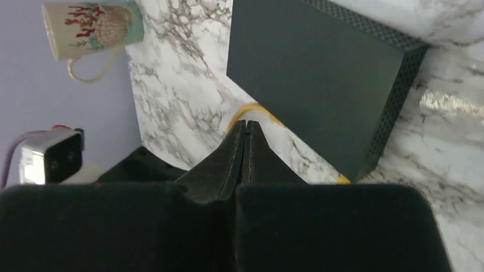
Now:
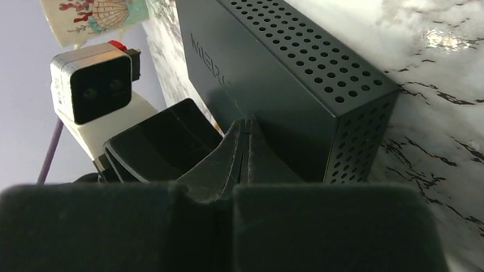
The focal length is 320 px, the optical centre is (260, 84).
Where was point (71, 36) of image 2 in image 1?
[70, 50]
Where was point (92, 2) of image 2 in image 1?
[95, 20]
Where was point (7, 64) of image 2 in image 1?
out of view
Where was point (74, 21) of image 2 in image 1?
[76, 36]
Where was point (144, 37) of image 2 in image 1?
[126, 61]
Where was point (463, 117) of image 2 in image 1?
[466, 52]
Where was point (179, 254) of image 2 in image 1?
on the gripper
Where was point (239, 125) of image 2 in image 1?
on the gripper
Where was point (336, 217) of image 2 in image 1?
on the gripper
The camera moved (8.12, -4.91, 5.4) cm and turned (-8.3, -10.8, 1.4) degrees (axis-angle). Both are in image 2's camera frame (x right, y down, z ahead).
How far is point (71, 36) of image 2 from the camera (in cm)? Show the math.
Same point in image 1: (70, 50)
Lens distortion: small
Without the rotation = (70, 50) rotated by (8.3, 10.8, -1.4) degrees = (140, 11)
Shift in x = 140 − 71 = 69 px
Pixels from centre = 140 − 260 = -120 px
Depth = (focal length × move right − pixels from centre × move ahead) ÷ shift = (320 × 8.12 − (-120) × 5.4) ÷ 69 = (2598.4 − (-648)) ÷ 69 = 3246.4 ÷ 69 = 47.0 cm
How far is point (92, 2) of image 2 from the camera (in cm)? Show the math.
Same point in image 1: (95, 20)
Lens distortion: small
Without the rotation = (95, 20) rotated by (8.3, 10.8, -1.4) degrees = (159, -20)
Shift in x = 159 − 92 = 67 px
Pixels from centre = 159 − 260 = -101 px
Depth = (focal length × move right − pixels from centre × move ahead) ÷ shift = (320 × 8.12 − (-101) × 5.4) ÷ 67 = (2598.4 − (-545.4)) ÷ 67 = 3143.8 ÷ 67 = 46.9 cm
